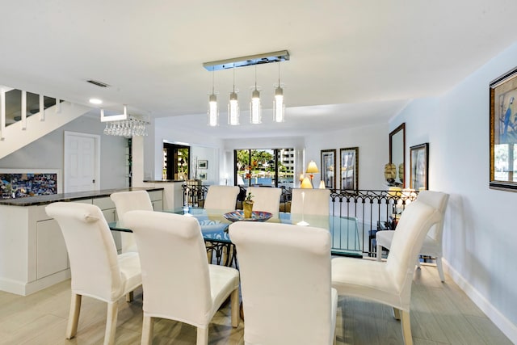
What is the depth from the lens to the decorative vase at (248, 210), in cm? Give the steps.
Opposite edges: (248, 200), (246, 218)
Real size across the line of sight ≈ 16.5 cm
Apparent size = √((248 − 246)² + (218 − 200)²) = 18 px
Focal length ≈ 270 px
Depth = focal length × real size ÷ apparent size = 270 × 16.5 ÷ 18 = 247.5 cm
